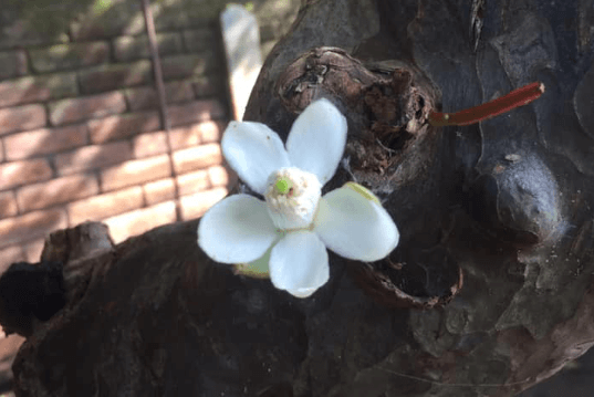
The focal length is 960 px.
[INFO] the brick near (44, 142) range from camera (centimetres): 239.2
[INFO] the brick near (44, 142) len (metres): 0.205
